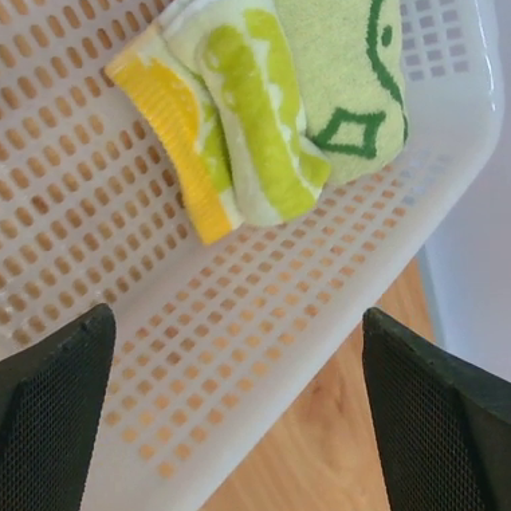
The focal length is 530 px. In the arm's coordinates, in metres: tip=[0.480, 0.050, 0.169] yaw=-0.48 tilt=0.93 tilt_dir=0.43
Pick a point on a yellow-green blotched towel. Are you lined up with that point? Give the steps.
Yellow-green blotched towel: pixel (227, 36)
Going straight down, the gripper lands at: (48, 254)
Error right in the picture: about 0.064 m
Error up in the picture: about 0.102 m
Picture right, in the arm's axes = (cos(yaw), sin(yaw)) = (cos(-0.48), sin(-0.48)) = (0.887, -0.462)
Picture up, in the arm's axes = (-sin(yaw), cos(yaw)) = (0.462, 0.887)
Move = error right * picture right + error up * picture up = 0.064 * (0.887, -0.462) + 0.102 * (0.462, 0.887) = (0.104, 0.061) m
Goal = tip + move = (0.480, 0.050) + (0.104, 0.061) = (0.584, 0.111) m
Length of the move = sqrt(0.104^2 + 0.061^2) = 0.121 m
Lined up (within 0.02 m)? 0.121 >= 0.02, so no
